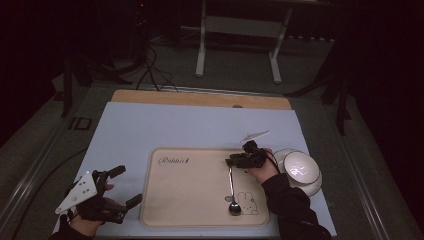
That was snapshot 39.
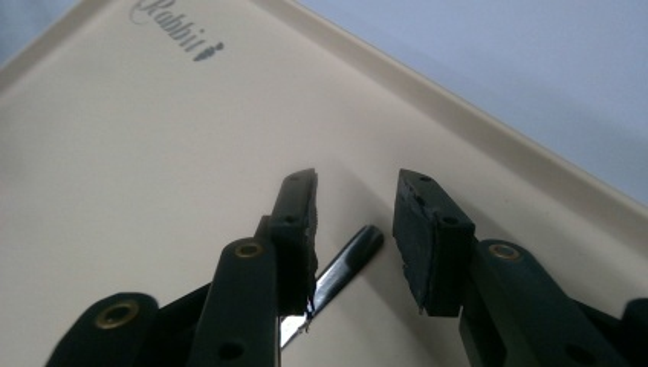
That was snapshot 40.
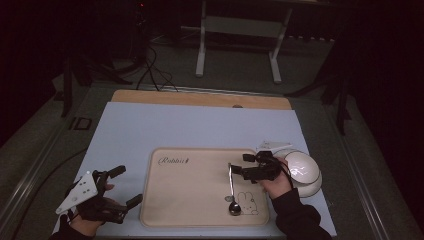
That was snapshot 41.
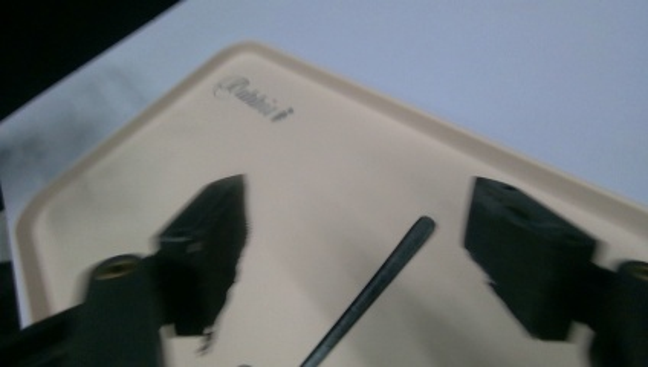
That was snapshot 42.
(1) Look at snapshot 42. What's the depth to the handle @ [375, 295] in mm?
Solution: Its depth is about 169mm.
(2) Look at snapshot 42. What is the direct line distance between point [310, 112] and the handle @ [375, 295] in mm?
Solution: Estimated: 151mm.
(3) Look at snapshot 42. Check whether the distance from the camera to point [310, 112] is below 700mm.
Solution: Yes
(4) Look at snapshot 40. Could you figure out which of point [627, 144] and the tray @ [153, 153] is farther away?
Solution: It would be the tray @ [153, 153].
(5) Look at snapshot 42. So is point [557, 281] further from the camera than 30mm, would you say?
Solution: Yes
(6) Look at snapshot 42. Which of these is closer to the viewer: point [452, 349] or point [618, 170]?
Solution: Point [452, 349], I think.
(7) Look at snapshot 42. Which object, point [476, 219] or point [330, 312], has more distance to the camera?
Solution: Point [330, 312] is the more distant one.
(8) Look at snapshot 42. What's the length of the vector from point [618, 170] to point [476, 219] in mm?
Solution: My estimate is 139mm.
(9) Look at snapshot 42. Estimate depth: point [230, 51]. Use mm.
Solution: Depth: 340mm.
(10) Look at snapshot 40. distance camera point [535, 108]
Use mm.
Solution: Close to 129mm.
